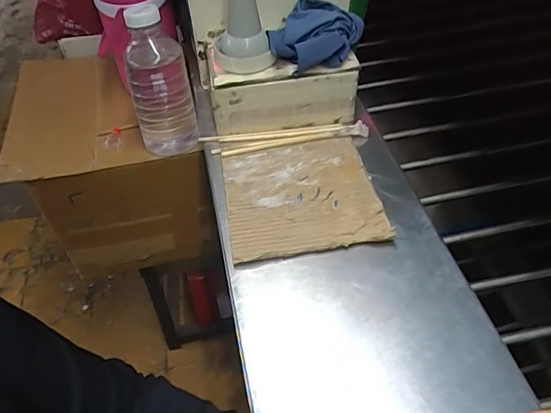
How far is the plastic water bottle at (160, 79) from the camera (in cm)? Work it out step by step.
Edge pixels: (141, 3), (172, 155)
Actual size ≈ 23.2 cm
Size in pixels = √((172 - 141)² + (155 - 3)²) = 155 px
Focal length ≈ 470 px
Depth = focal length × actual size / size in pixels = 470 × 23.2 / 155 = 70.3 cm
